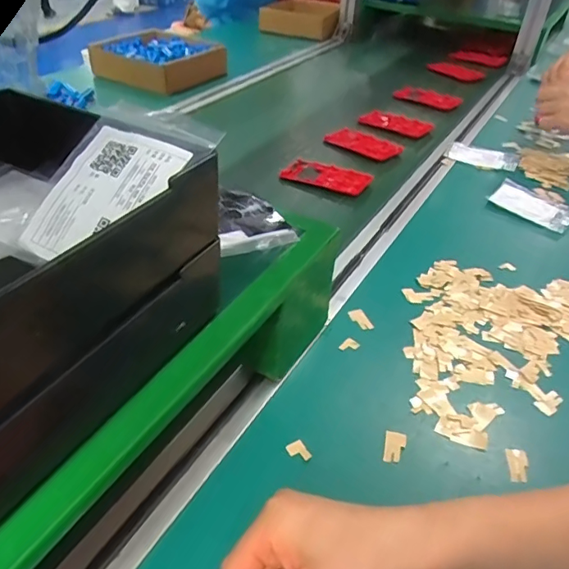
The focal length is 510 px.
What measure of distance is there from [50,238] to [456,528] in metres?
0.258

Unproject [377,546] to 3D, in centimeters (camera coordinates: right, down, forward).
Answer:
(4.8, 13.6, 26.4)

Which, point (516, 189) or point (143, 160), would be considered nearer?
point (143, 160)

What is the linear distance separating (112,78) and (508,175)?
28.96 inches

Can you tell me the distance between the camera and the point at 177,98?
97.3 cm

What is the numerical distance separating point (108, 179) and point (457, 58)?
1.203m

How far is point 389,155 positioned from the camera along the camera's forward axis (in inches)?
30.45

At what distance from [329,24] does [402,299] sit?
3.400ft

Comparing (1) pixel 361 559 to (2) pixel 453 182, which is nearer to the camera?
(1) pixel 361 559

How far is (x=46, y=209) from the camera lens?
25.8cm

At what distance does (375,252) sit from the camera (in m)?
0.585

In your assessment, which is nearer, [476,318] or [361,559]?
[361,559]

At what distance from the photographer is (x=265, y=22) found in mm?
1377

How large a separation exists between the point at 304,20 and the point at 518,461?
49.73 inches

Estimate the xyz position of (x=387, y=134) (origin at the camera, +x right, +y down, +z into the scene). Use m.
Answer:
(0.172, -0.250, 0.848)

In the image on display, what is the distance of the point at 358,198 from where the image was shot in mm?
695

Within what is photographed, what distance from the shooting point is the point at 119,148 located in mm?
266

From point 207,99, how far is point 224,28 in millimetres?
717

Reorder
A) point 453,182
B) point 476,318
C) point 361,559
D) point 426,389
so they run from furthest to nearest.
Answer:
point 453,182, point 476,318, point 426,389, point 361,559

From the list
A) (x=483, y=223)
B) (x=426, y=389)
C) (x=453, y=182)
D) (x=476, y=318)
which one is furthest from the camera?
(x=453, y=182)

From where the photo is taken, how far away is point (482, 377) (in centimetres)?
44.1

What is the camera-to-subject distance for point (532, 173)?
74.8 cm

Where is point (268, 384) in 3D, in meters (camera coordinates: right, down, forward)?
(-0.013, 0.082, 0.421)
